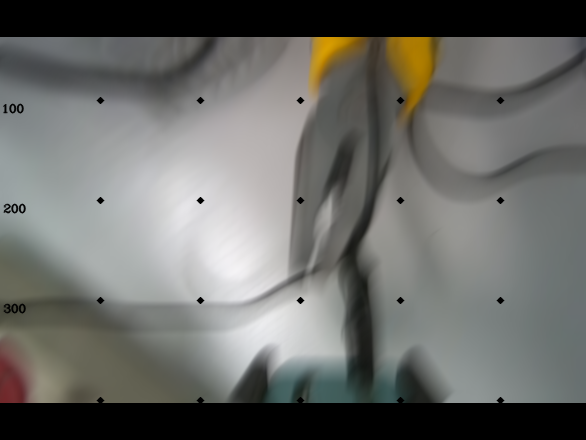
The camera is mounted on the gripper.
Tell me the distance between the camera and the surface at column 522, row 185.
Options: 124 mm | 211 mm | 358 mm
124 mm
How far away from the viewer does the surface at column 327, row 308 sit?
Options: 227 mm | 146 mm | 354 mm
146 mm
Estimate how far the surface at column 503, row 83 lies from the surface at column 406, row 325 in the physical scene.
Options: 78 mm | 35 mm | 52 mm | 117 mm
117 mm
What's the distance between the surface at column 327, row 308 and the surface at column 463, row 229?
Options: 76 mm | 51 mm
76 mm
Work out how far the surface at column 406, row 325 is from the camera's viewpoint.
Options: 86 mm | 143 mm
143 mm
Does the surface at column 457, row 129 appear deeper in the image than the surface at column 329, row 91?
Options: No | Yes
Yes
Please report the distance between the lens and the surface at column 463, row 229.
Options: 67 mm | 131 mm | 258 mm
131 mm
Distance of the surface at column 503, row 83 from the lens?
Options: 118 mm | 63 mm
118 mm
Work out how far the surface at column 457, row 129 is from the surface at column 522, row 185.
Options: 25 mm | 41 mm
41 mm
